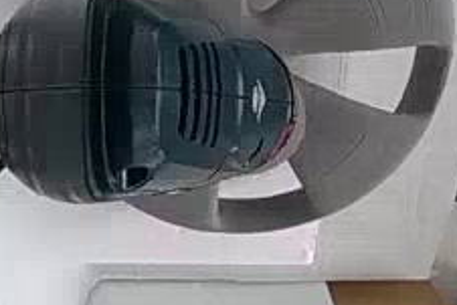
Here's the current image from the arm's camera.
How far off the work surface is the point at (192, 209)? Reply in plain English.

It's 6.7 centimetres up.

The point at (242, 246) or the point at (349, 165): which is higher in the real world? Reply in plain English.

It's the point at (349, 165).

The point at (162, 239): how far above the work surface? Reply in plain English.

It's 0.0 centimetres up.

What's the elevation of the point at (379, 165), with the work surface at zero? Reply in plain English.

It's 8.4 centimetres up.

